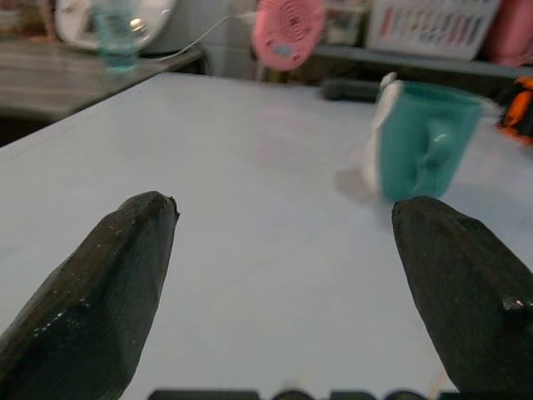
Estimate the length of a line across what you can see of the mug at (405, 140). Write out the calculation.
Physical size ≈ 7.5 cm
Edges: (370, 132), (463, 155)
Size in the image = √((463 − 370)² + (155 − 132)²) = 96 px
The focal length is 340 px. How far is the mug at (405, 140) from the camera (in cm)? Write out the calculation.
Depth = focal length × physical size / size in the image = 340 × 7.5 / 96 = 26.6 cm
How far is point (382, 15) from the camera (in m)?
0.644
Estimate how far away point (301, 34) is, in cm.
64.3
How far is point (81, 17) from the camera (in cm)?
82.3
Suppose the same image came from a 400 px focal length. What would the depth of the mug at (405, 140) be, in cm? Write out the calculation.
Depth = focal length × physical size / size in the image = 400 × 7.5 / 96 = 31.2 cm
